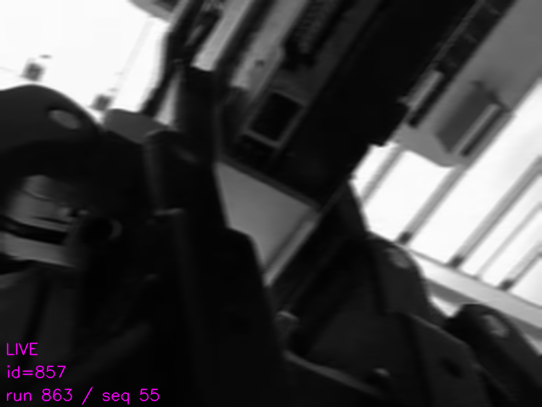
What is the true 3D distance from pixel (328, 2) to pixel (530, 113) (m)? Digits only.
0.322

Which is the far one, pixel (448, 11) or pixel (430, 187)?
pixel (430, 187)

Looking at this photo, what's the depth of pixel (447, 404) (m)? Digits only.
0.088

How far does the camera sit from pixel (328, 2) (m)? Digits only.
0.110

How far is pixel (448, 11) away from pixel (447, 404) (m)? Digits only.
0.056

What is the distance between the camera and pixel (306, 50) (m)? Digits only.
0.113

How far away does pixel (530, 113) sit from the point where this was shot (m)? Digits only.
0.402

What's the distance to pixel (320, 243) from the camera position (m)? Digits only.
0.136

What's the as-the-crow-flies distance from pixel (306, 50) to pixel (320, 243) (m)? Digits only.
0.040

